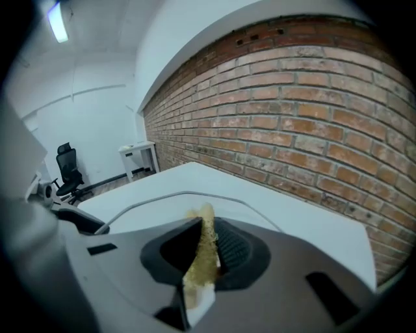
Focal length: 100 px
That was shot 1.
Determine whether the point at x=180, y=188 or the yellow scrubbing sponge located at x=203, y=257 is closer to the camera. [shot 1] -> yellow scrubbing sponge located at x=203, y=257
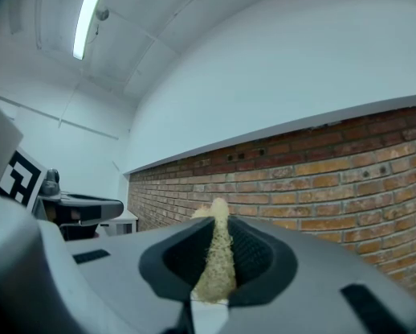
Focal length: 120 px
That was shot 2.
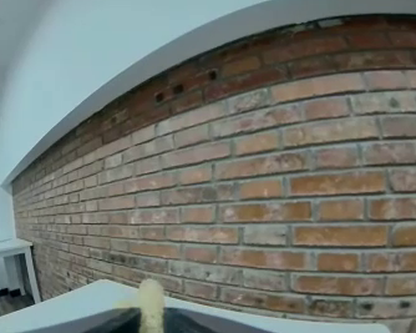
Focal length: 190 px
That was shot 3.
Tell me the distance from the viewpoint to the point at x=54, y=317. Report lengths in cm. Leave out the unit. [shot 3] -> 24.1
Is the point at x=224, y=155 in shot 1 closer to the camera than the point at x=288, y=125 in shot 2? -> no
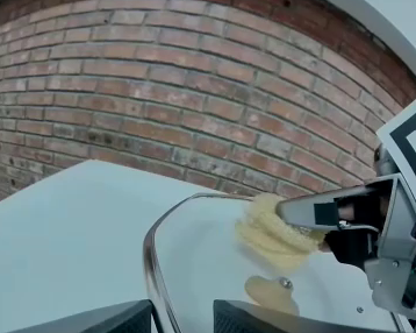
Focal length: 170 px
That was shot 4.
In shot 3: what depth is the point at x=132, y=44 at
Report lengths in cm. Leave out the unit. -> 52.9
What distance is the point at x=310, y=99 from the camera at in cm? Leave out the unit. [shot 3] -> 46.8
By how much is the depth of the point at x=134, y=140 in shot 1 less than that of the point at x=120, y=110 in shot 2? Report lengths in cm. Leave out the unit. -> 36.8
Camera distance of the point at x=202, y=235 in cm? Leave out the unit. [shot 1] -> 9.9
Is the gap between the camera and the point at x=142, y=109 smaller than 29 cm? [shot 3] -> no
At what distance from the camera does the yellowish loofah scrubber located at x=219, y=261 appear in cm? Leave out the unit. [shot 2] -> 9.5
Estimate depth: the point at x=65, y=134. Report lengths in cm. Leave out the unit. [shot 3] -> 81.9
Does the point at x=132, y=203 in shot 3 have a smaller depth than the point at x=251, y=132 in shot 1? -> no
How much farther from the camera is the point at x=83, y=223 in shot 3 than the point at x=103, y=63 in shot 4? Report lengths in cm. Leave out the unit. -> 25.0
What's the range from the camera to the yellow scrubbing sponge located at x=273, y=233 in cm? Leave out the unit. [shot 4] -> 19.0
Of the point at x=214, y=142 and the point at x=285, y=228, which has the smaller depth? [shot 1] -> point at x=285, y=228
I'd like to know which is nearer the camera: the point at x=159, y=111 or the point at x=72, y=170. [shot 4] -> point at x=72, y=170
